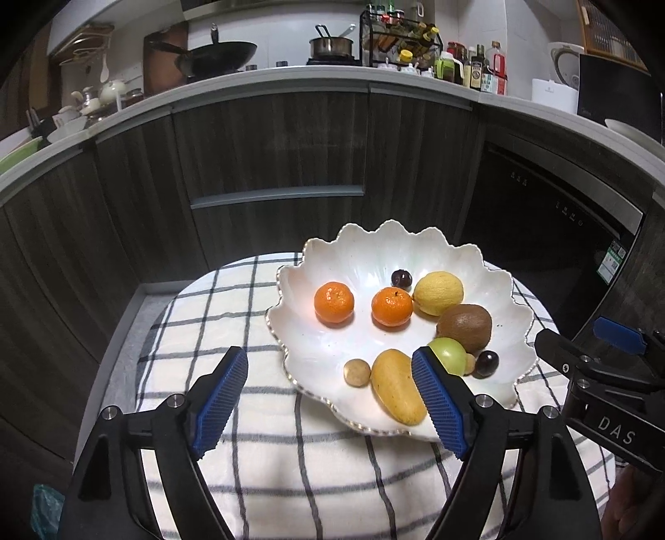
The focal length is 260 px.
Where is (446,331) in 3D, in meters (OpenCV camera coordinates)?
(0.120, 0.050, 0.241)

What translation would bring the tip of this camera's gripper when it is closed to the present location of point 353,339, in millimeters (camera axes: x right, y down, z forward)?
(27, 29, 150)

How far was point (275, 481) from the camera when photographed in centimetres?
16.7

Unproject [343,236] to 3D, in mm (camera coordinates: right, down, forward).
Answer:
(18, -62, 336)

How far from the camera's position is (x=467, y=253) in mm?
312

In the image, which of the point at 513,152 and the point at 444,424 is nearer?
the point at 444,424

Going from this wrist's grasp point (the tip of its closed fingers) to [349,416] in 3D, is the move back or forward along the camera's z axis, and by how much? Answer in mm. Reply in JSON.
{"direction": "forward", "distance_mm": 37}

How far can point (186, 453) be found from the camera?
5.0cm

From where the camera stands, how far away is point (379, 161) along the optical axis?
2.394 feet

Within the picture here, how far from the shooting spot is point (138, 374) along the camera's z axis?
231 mm

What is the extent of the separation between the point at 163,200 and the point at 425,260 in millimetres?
842

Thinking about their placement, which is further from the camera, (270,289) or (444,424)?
(270,289)

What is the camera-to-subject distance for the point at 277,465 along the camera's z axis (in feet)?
0.588

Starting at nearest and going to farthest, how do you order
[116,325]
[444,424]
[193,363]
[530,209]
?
[444,424] < [193,363] < [530,209] < [116,325]

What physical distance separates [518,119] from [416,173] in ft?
1.311

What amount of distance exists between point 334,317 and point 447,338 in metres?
0.121

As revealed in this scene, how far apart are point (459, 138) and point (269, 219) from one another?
70.9 cm

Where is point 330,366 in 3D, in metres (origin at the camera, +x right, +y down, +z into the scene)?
(0.001, 0.085, 0.250)

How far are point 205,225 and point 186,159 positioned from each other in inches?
9.86

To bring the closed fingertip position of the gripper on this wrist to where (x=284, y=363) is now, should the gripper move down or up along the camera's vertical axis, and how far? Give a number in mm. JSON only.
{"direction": "down", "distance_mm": 28}

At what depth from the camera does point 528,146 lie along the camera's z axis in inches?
18.01

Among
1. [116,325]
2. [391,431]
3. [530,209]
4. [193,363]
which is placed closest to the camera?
[391,431]

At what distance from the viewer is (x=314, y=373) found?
22.3 centimetres

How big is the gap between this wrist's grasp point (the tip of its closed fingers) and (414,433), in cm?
9.5

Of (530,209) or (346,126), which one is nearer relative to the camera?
(530,209)

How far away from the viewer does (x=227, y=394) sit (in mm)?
86

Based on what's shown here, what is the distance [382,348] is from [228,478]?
0.685ft
